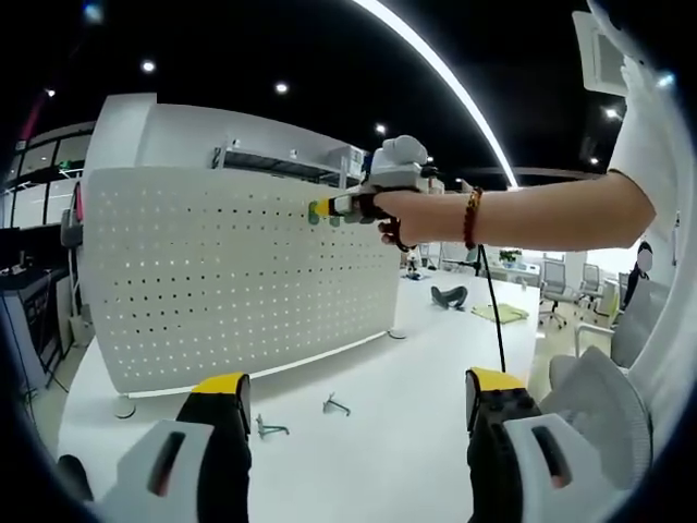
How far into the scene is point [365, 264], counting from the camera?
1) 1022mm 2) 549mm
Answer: 2
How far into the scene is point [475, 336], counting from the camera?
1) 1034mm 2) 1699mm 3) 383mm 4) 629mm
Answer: 4
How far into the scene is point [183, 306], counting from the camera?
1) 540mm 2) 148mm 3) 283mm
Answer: 3
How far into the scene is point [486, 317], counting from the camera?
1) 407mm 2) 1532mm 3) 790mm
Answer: 3
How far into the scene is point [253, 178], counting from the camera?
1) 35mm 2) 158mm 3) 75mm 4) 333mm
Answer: 4
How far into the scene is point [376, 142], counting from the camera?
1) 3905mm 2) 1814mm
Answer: 1
